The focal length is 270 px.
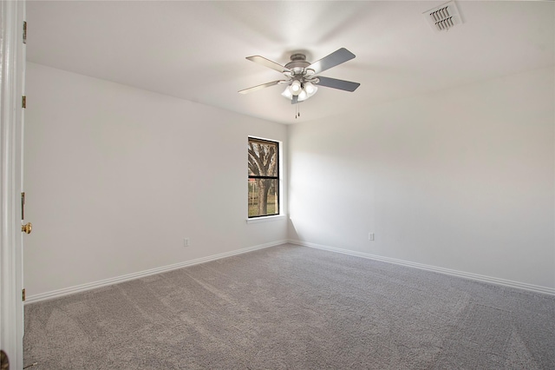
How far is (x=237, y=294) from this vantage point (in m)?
2.90

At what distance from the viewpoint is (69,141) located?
291 cm

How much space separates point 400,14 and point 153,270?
3.86 metres

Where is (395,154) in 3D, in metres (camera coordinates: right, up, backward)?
(1.79, 0.47, -4.05)

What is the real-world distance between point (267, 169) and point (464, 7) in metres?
3.85

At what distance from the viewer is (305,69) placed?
97.4 inches

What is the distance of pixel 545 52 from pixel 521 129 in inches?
32.7

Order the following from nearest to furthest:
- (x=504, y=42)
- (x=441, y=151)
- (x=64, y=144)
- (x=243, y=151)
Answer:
1. (x=504, y=42)
2. (x=64, y=144)
3. (x=441, y=151)
4. (x=243, y=151)

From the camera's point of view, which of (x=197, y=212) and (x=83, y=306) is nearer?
(x=83, y=306)

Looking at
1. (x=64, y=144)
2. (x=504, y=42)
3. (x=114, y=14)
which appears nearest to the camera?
(x=114, y=14)

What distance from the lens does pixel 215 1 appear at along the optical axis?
1860mm

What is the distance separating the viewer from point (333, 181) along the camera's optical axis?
4750 mm

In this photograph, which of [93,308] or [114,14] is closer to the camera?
[114,14]

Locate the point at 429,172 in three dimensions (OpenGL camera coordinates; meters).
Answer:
(2.13, 0.18, -3.72)

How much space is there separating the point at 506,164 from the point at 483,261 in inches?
47.8

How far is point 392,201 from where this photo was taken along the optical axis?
4066 millimetres

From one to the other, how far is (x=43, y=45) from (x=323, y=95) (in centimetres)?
304

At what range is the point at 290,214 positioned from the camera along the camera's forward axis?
5.43 m

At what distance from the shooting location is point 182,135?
151 inches

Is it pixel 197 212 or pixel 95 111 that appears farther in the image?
pixel 197 212

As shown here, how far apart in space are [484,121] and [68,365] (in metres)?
4.69

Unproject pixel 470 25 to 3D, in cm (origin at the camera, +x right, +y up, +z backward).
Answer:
(155, 128, -213)

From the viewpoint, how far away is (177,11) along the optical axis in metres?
1.97
